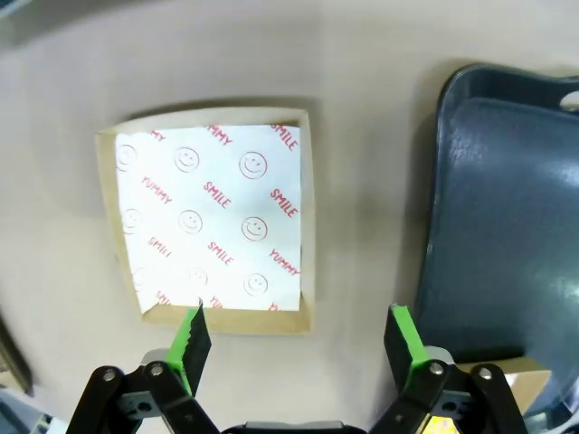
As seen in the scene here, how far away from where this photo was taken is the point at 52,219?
22.9cm

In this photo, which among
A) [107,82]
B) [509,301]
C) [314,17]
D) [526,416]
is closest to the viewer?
[314,17]

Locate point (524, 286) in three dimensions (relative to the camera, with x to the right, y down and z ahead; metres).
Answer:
(0.183, 0.049, 0.213)

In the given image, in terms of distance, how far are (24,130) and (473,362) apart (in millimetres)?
438

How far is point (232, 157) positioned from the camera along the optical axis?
0.193 meters

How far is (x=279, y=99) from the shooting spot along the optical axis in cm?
18.1

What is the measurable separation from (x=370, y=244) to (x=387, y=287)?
0.125 feet

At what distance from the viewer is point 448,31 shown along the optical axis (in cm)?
15.4

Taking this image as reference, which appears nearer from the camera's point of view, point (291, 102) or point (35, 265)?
point (291, 102)

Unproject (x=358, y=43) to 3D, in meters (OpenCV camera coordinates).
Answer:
(0.036, -0.102, 0.164)

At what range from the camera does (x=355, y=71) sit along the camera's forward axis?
0.560 ft

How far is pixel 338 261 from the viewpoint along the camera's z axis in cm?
22.1

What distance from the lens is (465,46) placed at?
0.512ft

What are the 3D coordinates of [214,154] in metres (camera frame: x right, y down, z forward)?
(-0.048, -0.043, 0.194)

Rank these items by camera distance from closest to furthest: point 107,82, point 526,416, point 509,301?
point 107,82 → point 509,301 → point 526,416

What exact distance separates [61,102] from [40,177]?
0.228 ft

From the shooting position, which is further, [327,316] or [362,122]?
[327,316]

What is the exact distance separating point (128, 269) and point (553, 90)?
0.308 meters

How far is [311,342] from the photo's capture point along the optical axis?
0.827ft

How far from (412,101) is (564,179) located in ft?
0.435

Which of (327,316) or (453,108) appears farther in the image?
(327,316)

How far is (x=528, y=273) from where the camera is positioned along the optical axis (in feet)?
0.684

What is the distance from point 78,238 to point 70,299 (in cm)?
8.0
